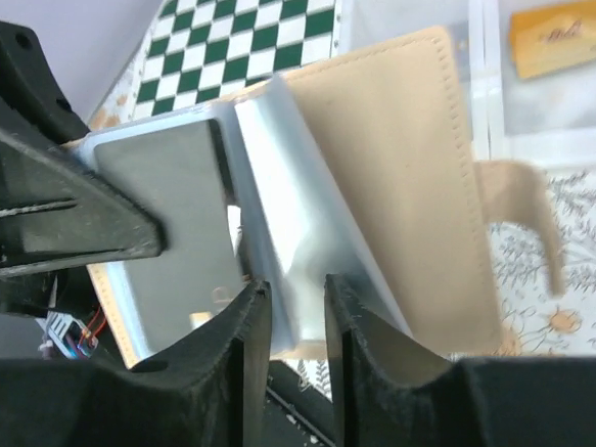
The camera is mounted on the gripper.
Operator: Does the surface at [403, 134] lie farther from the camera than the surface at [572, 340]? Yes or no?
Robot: no
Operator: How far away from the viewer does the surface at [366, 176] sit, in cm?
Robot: 15.3 centimetres
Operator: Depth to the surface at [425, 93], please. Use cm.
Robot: 14.3 centimetres
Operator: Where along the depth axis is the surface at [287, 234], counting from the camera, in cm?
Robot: 15.5 centimetres
